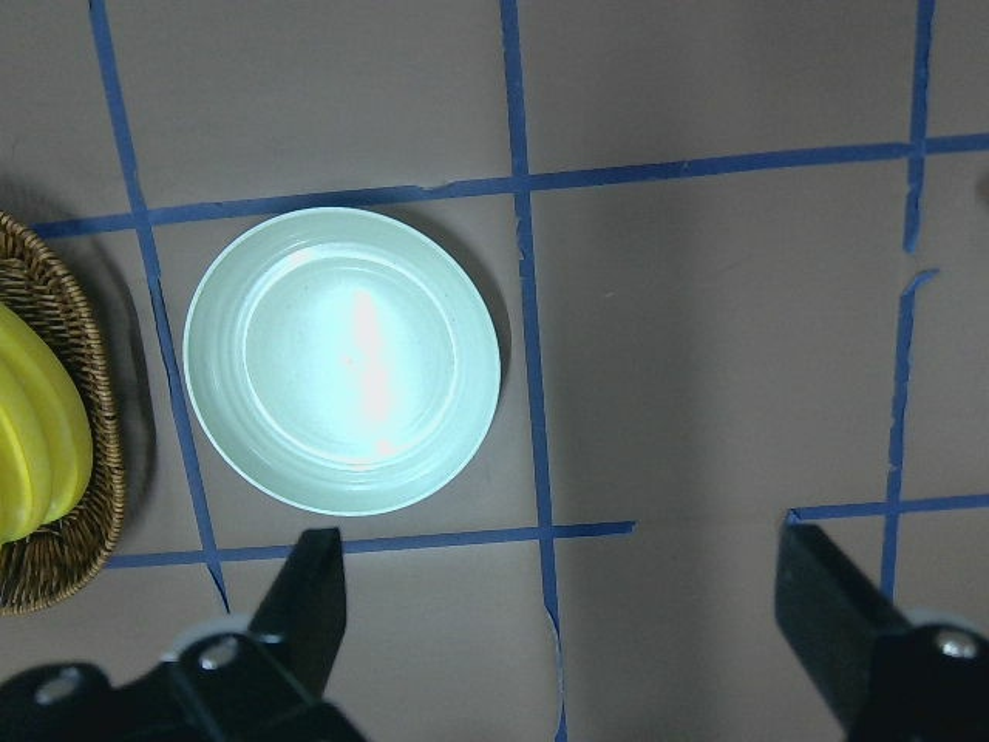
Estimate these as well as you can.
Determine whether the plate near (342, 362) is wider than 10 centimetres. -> yes
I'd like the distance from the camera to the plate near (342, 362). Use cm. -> I'd say 46.8 centimetres.
